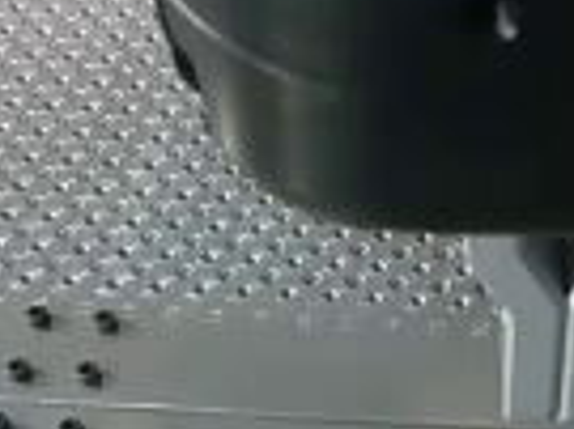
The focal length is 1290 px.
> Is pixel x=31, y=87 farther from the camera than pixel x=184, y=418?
yes
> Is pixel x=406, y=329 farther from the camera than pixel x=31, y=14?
no
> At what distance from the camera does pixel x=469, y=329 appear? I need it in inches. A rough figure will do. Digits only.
22
